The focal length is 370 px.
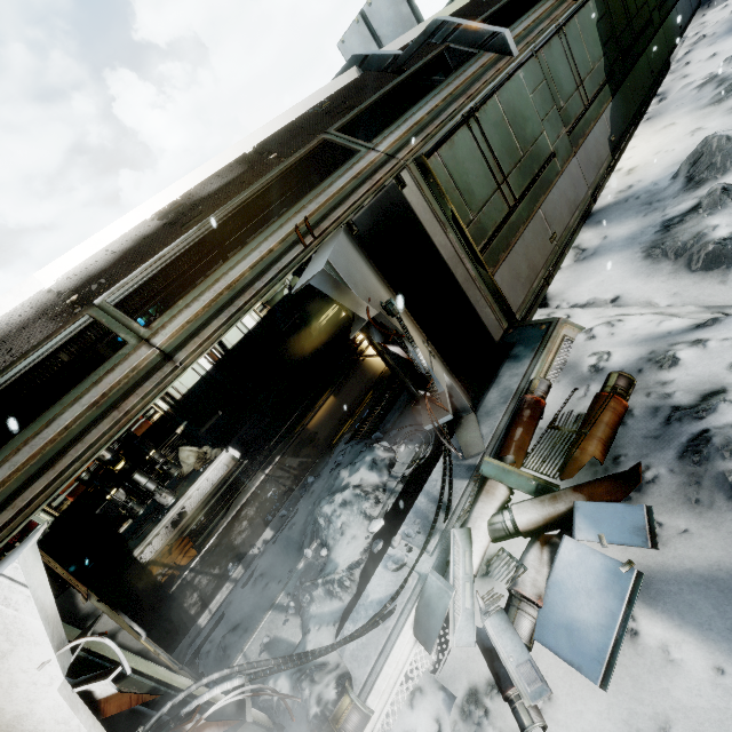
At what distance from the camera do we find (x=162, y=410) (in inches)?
397

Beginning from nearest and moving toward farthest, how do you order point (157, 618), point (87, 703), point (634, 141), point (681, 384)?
point (87, 703) < point (681, 384) < point (157, 618) < point (634, 141)

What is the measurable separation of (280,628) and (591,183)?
28.8 ft

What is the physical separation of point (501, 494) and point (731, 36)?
1363 cm

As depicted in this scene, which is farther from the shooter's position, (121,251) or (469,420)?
(121,251)

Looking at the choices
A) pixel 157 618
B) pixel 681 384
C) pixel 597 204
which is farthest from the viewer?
pixel 597 204

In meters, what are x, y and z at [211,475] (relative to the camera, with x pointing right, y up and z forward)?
(-3.79, -2.67, 8.96)

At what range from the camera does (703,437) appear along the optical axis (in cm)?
283

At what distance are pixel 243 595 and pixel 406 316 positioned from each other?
4.76 meters

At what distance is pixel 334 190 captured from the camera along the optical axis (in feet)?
14.1

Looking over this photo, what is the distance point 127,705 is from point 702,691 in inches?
137

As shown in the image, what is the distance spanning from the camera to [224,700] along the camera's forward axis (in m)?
2.55

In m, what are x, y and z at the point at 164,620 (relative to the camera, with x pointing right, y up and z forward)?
(-3.46, -4.37, 6.28)

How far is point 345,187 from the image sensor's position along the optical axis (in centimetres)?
432

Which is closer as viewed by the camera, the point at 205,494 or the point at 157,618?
the point at 157,618

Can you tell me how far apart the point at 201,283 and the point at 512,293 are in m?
4.18

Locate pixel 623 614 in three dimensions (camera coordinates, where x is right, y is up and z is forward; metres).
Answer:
(1.75, -1.69, 2.49)

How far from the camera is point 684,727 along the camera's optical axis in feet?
7.07

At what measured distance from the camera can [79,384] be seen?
2.99m

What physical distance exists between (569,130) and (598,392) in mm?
5442

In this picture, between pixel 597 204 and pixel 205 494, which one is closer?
pixel 597 204

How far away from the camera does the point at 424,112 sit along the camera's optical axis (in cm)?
519

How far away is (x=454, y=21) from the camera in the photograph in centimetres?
622
